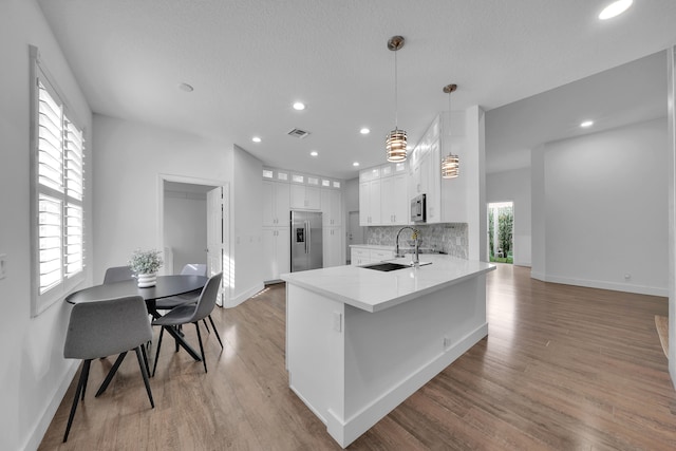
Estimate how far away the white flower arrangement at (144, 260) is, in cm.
238.7
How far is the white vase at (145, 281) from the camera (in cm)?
238.3
